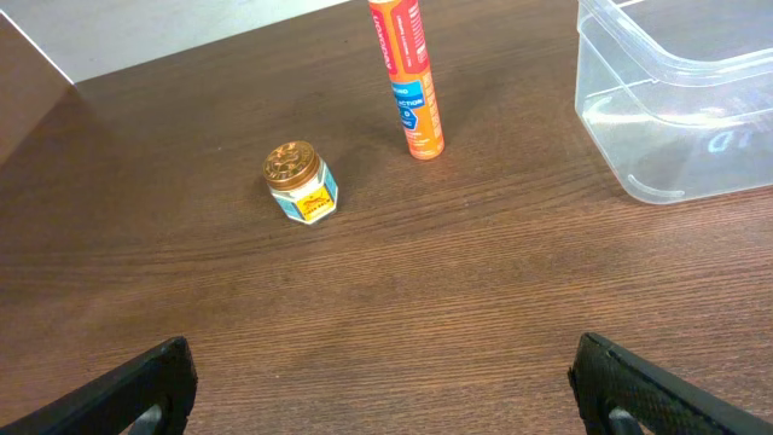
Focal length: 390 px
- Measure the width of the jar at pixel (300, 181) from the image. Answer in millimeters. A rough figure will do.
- The jar at pixel (300, 181) is approximately 42 mm in width.
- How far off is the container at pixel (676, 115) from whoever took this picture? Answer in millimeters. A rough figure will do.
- The estimated depth of the container at pixel (676, 115) from the camera is 180 mm.
